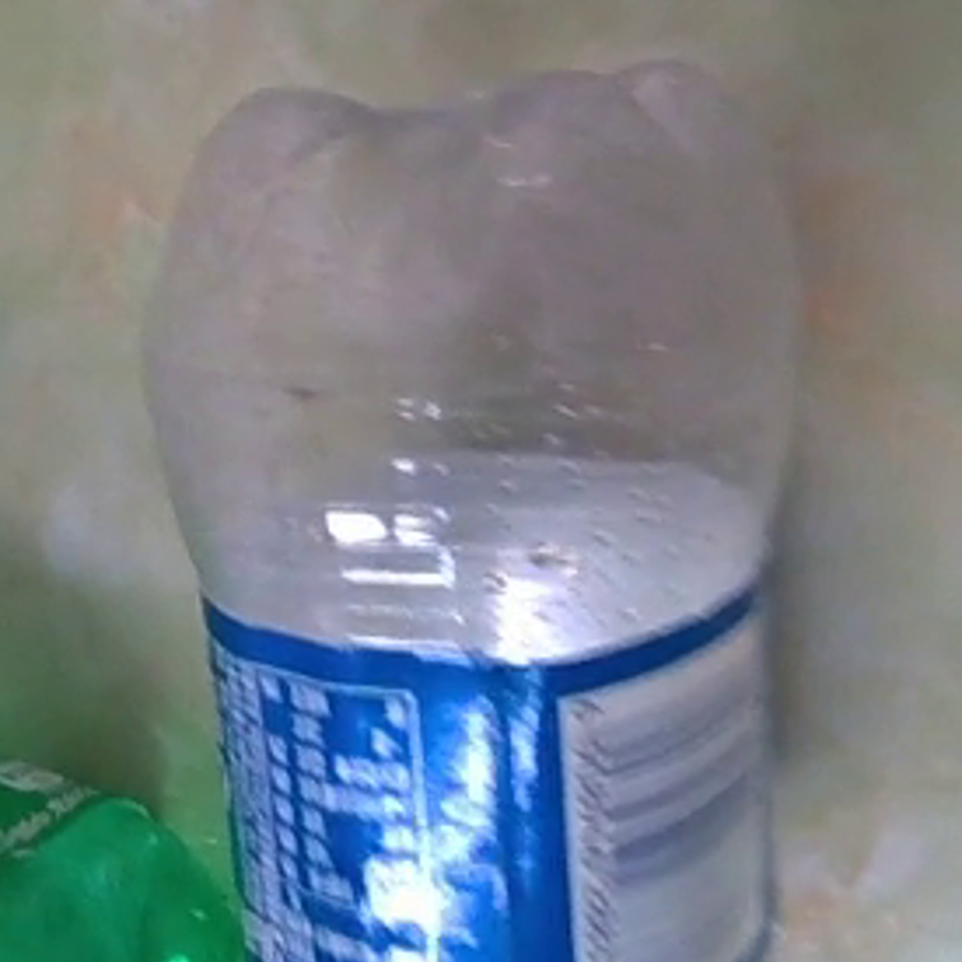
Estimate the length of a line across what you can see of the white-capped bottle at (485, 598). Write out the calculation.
Real span: about 5.0 cm
Edges: (208, 598), (760, 598)
Apparent span = 760 - 208 = 552 px
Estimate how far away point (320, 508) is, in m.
0.114
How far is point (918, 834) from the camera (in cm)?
15.1
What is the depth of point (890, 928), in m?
0.154
